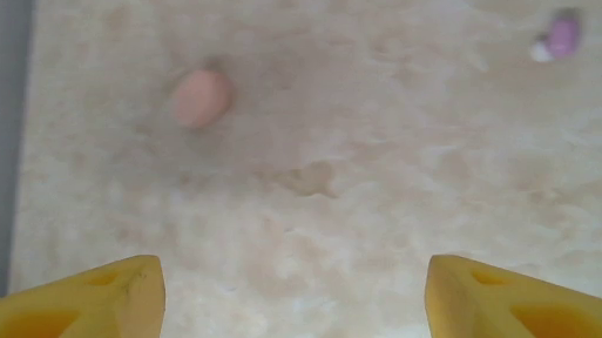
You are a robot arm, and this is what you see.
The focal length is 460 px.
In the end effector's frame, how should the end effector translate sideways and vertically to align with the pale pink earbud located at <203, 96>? 7.6cm to the left, 9.5cm down
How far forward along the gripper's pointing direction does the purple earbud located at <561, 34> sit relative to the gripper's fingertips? 17.6cm
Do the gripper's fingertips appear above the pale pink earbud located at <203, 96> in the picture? no
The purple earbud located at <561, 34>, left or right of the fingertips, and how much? 15.0cm to the right
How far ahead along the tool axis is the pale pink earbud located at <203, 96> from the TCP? 29.2cm
